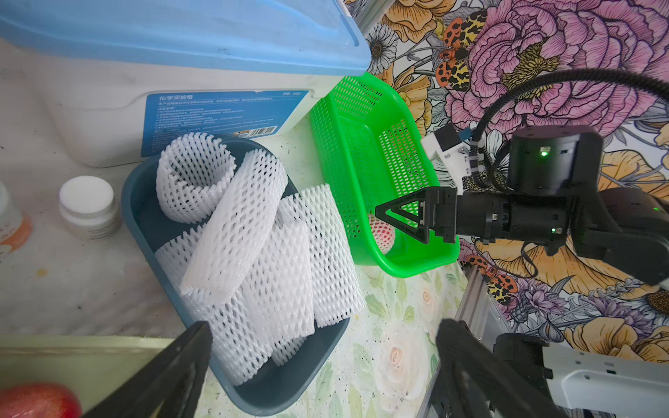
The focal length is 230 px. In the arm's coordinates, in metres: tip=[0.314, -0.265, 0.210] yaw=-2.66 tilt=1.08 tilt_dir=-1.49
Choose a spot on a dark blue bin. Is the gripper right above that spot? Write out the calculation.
Dark blue bin: at (275, 388)
Going straight down, the gripper lands at: (221, 334)
Offset right in the picture ≈ 0.058 m
Offset up in the picture ≈ -0.043 m
Picture right, in the arm's axes = (cos(yaw), sin(yaw)) = (cos(-2.66), sin(-2.66)) = (-0.886, -0.463)
Picture up, in the arm's axes = (-sin(yaw), cos(yaw)) = (0.463, -0.886)
Move = offset right × picture right + offset up × picture up = 0.058 × (-0.886, -0.463) + (-0.043) × (0.463, -0.886) = (-0.071, 0.011) m
New position = tip + move = (0.314, -0.265) + (-0.071, 0.011) = (0.243, -0.254) m
Length of the move = √((-0.071)² + 0.011²) = 0.072 m
Lined up (within 0.02 m)? 0.072 ≥ 0.02, so no
